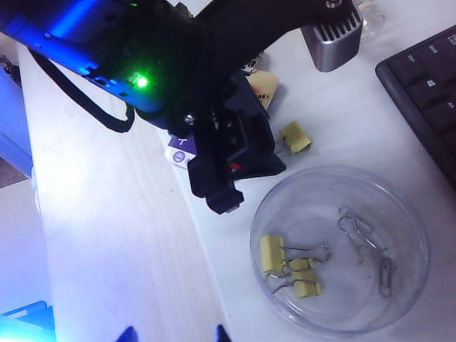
How far do the fingertips need to slide left or right to match up with the keyboard near (422, 77), in inches?
Answer: right: 6.8
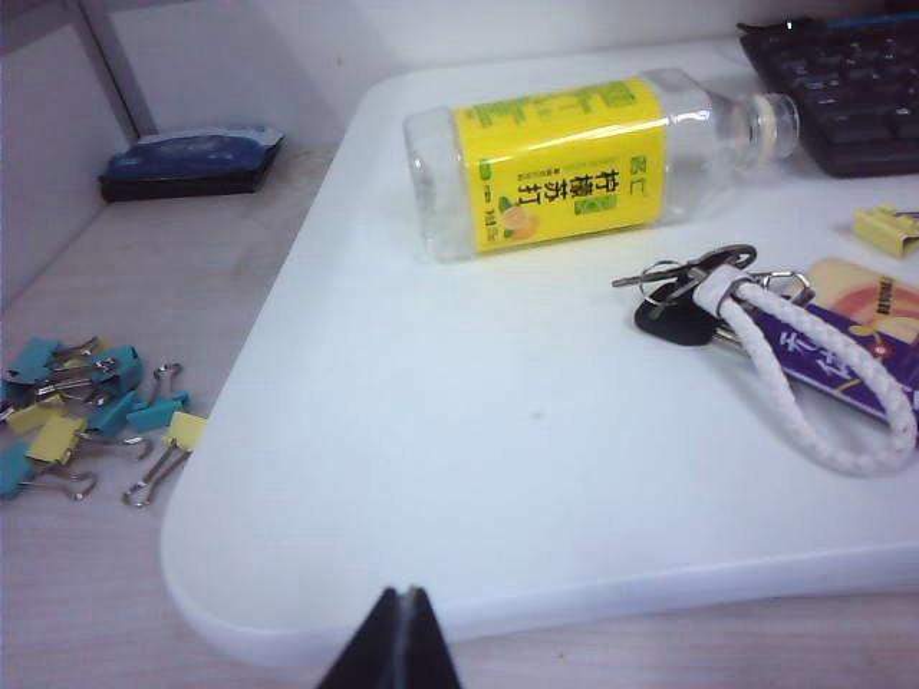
How far do the fingertips need to slide left or right to match up with the keyboard near (850, 71), in inches?
Answer: right: 8.2
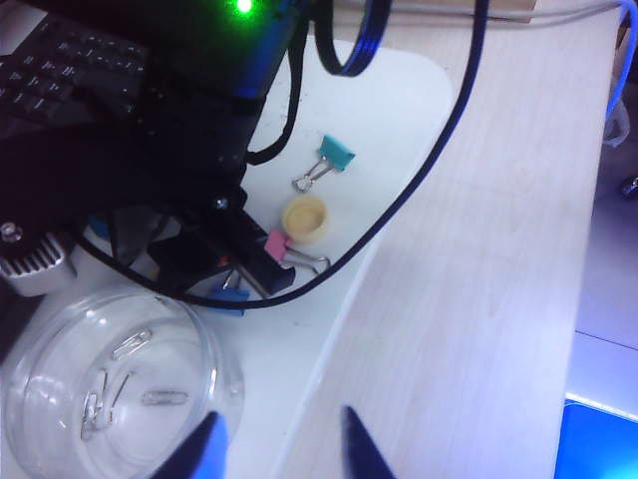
How far do the fingertips need to slide left or right to match up with the keyboard near (67, 60), in inches?
Answer: left: 8.5
